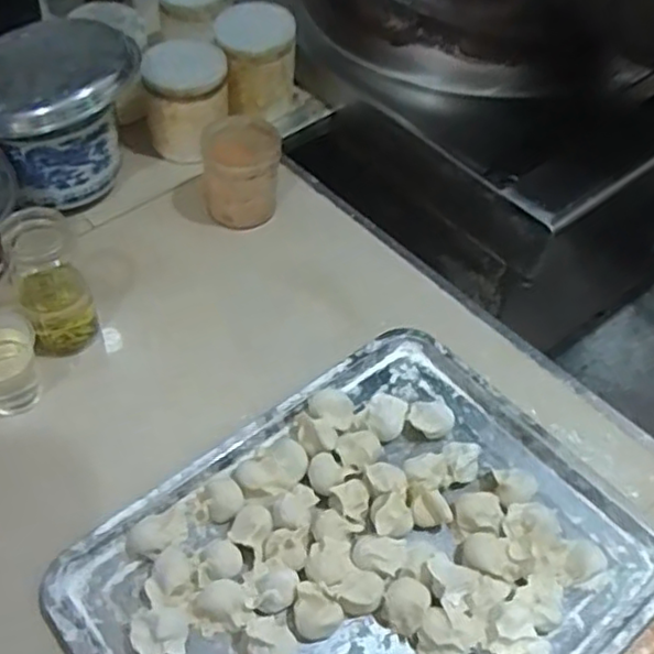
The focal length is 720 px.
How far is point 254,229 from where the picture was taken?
840 mm

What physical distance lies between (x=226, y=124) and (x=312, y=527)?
0.455 meters

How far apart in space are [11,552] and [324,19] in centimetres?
85.8

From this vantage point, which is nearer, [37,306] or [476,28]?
[37,306]

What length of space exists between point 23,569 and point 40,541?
0.027m

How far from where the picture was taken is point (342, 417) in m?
0.662

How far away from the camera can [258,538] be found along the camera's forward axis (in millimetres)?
567

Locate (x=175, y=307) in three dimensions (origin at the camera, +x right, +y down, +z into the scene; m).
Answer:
(-0.159, -0.020, 0.750)

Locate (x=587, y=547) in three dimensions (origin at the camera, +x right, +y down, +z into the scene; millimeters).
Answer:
(209, 179, 591)

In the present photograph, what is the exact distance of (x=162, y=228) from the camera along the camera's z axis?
0.833 meters

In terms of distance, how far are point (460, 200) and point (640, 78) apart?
0.386 m

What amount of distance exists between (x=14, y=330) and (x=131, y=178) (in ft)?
0.978

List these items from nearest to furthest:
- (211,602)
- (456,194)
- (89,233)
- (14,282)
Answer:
(211,602), (14,282), (89,233), (456,194)

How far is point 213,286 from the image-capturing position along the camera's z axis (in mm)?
777

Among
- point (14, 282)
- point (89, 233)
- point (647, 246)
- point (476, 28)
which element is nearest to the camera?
point (14, 282)

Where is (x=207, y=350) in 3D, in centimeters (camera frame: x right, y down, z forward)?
(-12.2, 2.4, 73.0)

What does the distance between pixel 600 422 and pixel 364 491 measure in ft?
0.841

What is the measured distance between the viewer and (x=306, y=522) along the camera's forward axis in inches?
22.97

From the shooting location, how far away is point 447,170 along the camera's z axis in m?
0.905

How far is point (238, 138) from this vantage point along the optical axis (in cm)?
80.9

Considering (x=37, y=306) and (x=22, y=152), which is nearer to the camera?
(x=37, y=306)

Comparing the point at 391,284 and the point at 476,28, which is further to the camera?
the point at 476,28

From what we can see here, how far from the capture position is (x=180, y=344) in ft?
2.399
